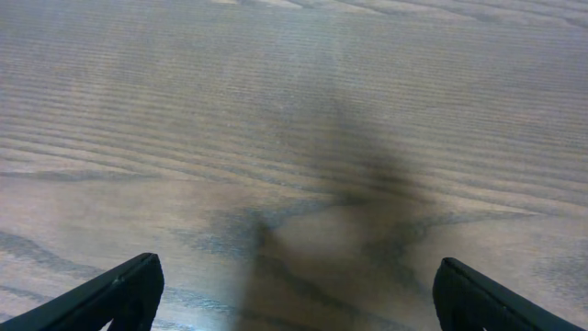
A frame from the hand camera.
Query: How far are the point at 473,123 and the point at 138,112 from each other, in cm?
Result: 25.6 cm or so.
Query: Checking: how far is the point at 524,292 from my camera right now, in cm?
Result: Roughly 17.4 cm from the viewpoint.
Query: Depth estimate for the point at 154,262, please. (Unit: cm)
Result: 9.3 cm or so.
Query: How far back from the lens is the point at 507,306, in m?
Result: Roughly 0.064 m from the viewpoint.
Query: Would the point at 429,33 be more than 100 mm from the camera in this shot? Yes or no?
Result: yes
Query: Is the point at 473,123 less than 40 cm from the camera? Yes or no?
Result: yes
